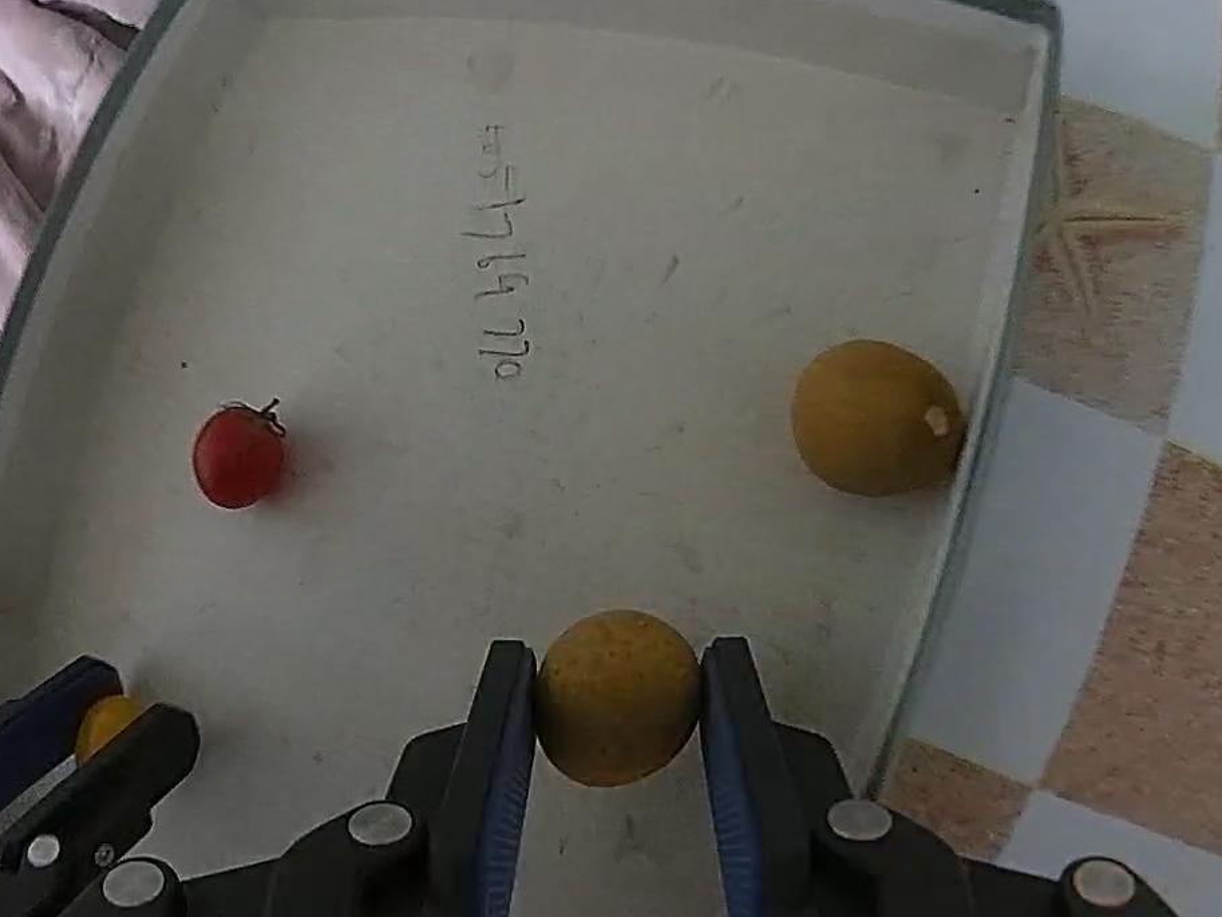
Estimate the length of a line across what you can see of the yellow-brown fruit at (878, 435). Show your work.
Actual span: about 2.4 cm
Edges: (878, 340), (878, 498)
Apparent span = 498 - 340 = 158 px
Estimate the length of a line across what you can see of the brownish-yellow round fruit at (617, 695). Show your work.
Actual span: about 2.6 cm
Edges: (617, 609), (617, 786)
Apparent span = 786 - 609 = 177 px
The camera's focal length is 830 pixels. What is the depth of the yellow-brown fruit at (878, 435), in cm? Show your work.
Depth = focal length * actual span / apparent span = 830 * 2.4 / 158 = 12.6 cm
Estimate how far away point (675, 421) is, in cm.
14.7
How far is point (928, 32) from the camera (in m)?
0.130
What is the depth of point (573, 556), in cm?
14.7
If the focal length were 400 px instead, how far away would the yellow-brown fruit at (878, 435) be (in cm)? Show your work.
Depth = focal length * actual span / apparent span = 400 * 2.4 / 158 = 6.1 cm
